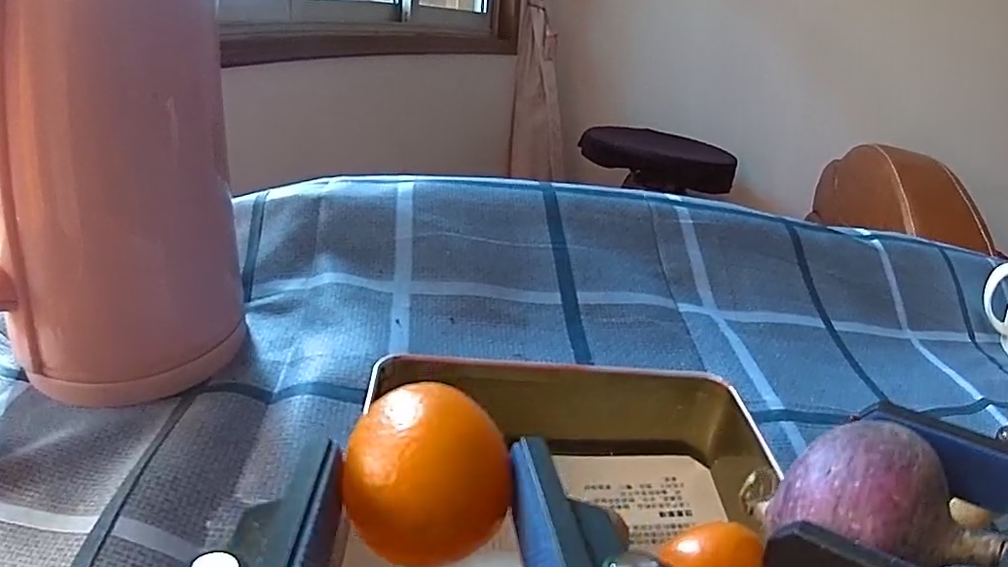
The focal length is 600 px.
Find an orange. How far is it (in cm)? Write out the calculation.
Location: (428, 471)
Opposite edges: (343, 474), (510, 474)
Span in the image = 510 - 343 = 167 px
Real span: about 3.2 cm
Distance from the camera = focal length * real span / span in the image = 600 * 3.2 / 167 = 11.5 cm
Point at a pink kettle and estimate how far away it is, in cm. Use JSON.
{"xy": [113, 273], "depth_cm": 24.8}
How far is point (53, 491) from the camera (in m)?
0.20
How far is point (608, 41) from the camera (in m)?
2.31
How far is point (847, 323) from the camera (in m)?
0.36
